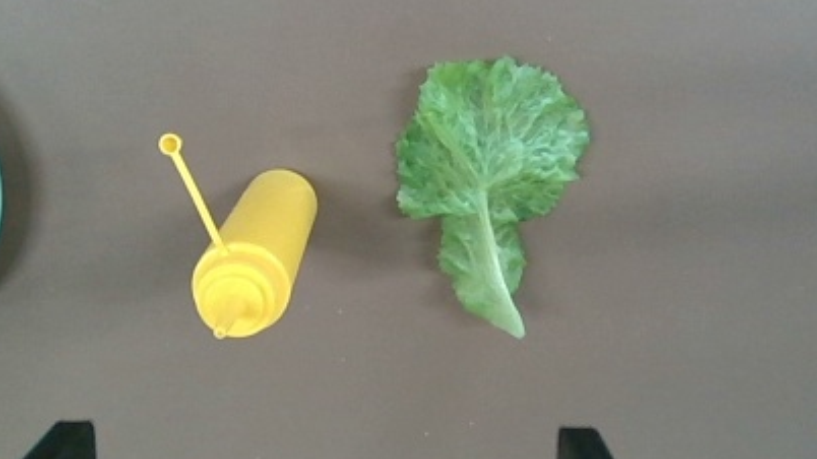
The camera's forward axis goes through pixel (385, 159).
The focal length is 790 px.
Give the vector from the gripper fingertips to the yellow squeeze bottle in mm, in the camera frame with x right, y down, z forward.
[-54, -3, 198]
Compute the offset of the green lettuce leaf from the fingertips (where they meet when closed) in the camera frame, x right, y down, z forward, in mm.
[76, -67, 319]
